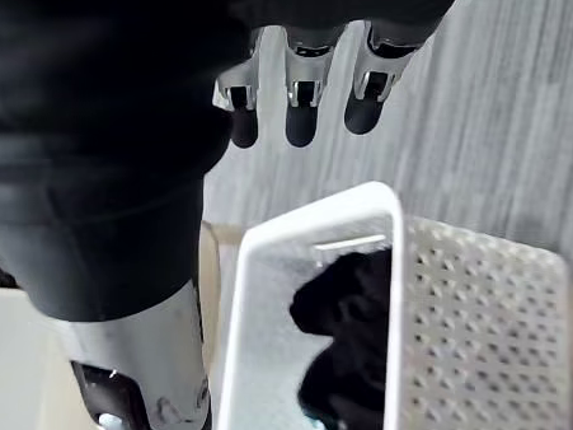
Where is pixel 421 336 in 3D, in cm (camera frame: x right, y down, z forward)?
(8.1, 7.4, 23.5)

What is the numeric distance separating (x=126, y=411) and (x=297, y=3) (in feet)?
0.341

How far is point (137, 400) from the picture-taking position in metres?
0.093

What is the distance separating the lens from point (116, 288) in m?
0.067

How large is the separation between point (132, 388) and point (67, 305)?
0.111 feet

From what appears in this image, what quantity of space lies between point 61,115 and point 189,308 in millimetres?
51

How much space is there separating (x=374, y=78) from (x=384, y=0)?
0.250ft

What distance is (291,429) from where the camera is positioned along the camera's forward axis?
1.402ft

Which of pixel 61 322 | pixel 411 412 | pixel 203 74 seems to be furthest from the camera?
pixel 411 412

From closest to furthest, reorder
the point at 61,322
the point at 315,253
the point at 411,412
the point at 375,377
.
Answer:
1. the point at 61,322
2. the point at 411,412
3. the point at 375,377
4. the point at 315,253

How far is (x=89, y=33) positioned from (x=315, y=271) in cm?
44.4

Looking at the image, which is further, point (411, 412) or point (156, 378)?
point (411, 412)

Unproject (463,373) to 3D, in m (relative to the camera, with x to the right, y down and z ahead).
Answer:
(0.107, 0.097, 0.237)

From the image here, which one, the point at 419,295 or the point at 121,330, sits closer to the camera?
the point at 121,330

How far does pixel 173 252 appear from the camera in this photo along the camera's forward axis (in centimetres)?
6.9

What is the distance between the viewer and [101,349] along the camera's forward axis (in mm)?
78

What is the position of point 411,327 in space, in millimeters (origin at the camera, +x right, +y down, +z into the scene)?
(75, 68, 233)

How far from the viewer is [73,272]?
0.062 metres

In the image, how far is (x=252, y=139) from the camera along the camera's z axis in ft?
0.599

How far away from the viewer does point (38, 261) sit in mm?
60

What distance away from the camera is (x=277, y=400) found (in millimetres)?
431

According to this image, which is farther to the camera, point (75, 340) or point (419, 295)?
point (419, 295)

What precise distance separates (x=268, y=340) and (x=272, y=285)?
64mm
